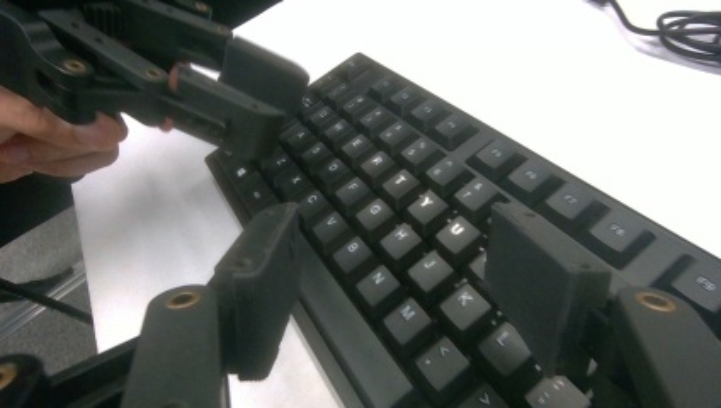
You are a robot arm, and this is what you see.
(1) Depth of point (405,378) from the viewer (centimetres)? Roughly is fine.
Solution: 12 cm
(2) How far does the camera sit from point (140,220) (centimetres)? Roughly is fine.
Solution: 24 cm
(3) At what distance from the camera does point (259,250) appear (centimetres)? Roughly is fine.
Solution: 8 cm
